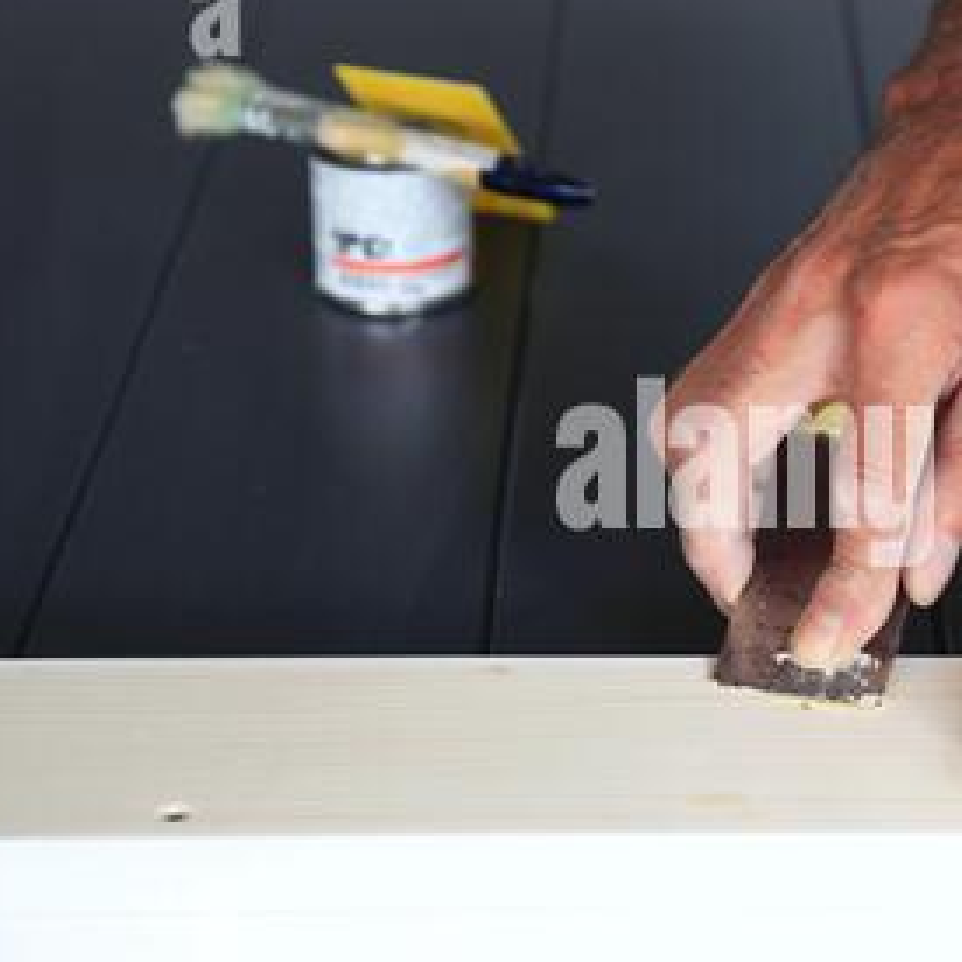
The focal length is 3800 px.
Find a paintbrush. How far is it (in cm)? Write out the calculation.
Location: (355, 134)
Endpoints: (180, 92), (592, 197)
Apparent span = sqrt((592 - 180)^2 + (197 - 92)^2) = 425 px
Actual span ≈ 17.8 cm
Distance = focal length * actual span / apparent span = 3800 * 17.8 / 425 = 159.2 cm
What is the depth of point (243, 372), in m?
1.481
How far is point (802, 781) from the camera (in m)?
1.061
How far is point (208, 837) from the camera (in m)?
1.031
